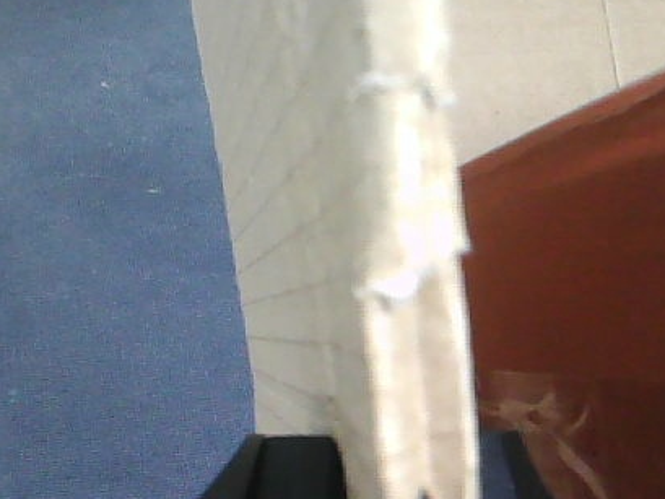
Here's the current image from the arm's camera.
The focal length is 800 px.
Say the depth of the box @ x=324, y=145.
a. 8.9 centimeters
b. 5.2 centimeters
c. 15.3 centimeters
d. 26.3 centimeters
a.
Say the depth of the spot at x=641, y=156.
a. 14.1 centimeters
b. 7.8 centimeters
a.
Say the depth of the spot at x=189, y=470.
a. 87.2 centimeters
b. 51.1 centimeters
b.
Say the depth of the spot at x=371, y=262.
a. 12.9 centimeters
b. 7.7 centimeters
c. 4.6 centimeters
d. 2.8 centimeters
b.
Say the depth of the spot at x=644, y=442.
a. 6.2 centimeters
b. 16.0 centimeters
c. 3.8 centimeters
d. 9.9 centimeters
b.
